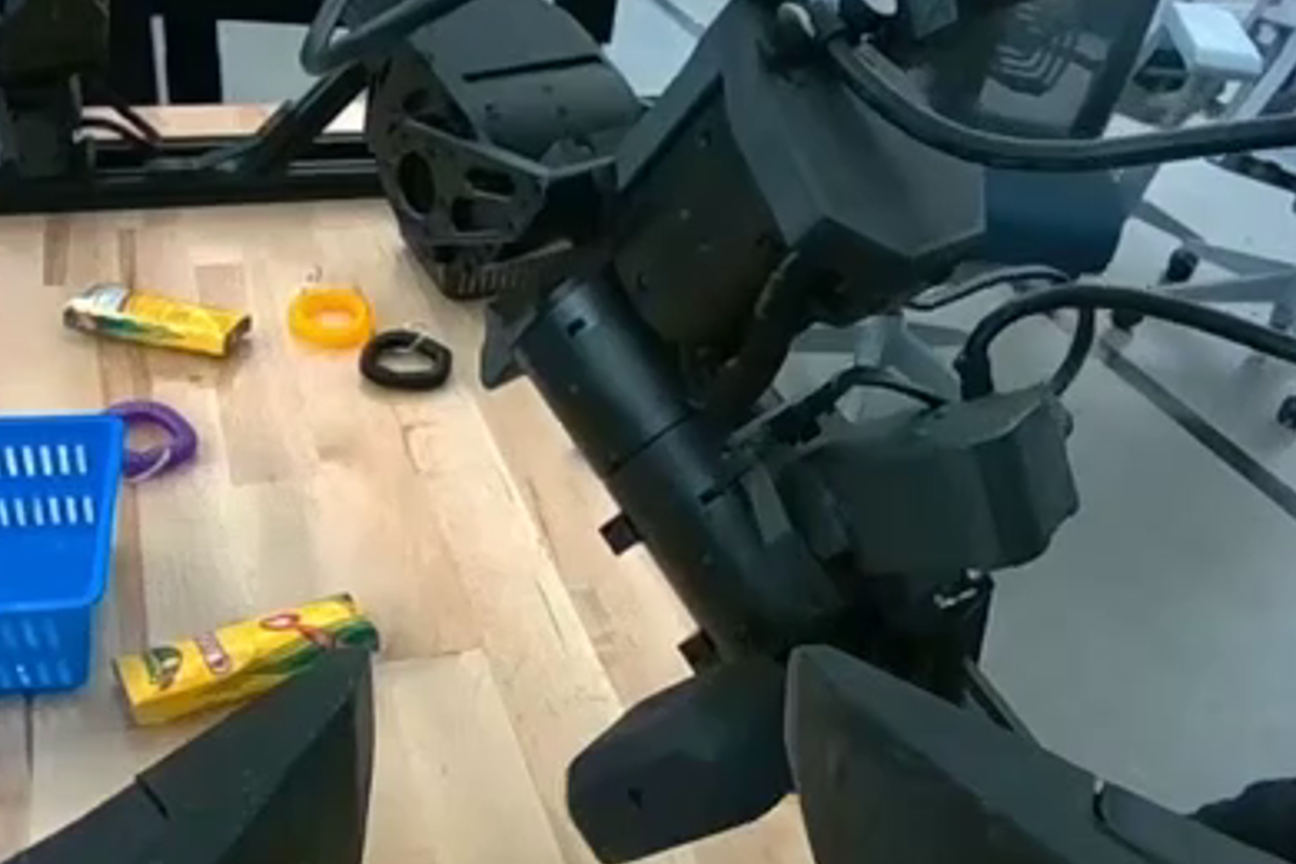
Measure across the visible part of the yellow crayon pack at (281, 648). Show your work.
Physical size: about 9.3 cm
Opposite edges: (127, 694), (370, 622)
Size in pixels = sqrt((370 - 127)^2 + (694 - 622)^2) = 253 px
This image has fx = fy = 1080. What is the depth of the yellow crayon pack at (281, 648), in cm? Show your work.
Distance from the camera = focal length * physical size / size in pixels = 1080 * 9.3 / 253 = 39.7 cm
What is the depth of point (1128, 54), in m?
1.898
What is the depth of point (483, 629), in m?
0.453
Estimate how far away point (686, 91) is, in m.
0.249
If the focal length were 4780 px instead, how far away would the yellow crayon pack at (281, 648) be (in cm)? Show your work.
Distance from the camera = focal length * physical size / size in pixels = 4780 * 9.3 / 253 = 175.7 cm
